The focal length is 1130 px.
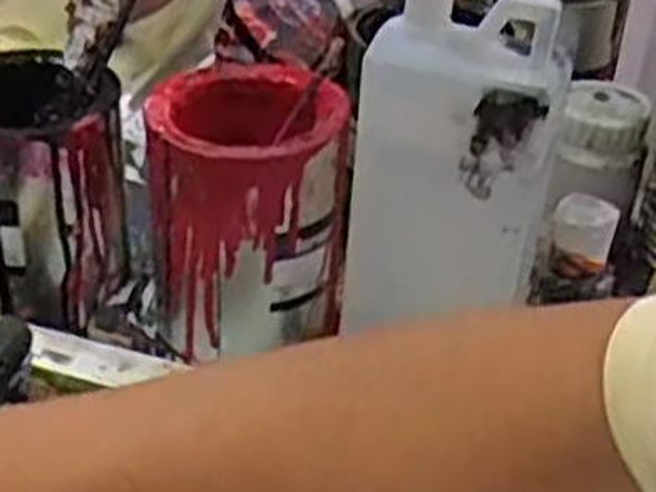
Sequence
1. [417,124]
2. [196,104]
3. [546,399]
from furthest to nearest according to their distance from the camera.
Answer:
1. [196,104]
2. [417,124]
3. [546,399]

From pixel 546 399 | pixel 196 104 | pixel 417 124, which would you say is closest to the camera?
pixel 546 399

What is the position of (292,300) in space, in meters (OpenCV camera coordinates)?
(-0.020, 0.031, 0.630)

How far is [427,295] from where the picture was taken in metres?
0.680

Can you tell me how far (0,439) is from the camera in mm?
363

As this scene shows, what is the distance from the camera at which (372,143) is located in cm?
57.7

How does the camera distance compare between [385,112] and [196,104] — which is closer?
[385,112]

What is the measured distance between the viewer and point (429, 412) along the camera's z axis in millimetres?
338

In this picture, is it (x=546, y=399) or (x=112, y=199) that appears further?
(x=112, y=199)

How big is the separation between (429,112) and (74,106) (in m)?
0.224

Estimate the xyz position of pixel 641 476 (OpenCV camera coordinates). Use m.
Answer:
(0.089, 0.066, 0.323)

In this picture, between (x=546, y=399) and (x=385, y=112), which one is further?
(x=385, y=112)

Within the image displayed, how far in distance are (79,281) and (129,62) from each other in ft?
3.473

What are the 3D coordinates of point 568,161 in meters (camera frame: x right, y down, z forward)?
(0.151, -0.053, 0.720)

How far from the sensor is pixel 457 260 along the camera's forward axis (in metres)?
0.632

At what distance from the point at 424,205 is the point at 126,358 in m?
0.176

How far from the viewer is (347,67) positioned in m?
0.726

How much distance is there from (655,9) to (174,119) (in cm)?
34.6

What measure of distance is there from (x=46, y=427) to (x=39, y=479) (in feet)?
0.055

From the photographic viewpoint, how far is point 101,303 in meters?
0.700

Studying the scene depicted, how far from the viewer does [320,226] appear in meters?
0.618

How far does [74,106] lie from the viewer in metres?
0.653

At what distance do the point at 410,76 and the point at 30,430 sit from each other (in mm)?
268
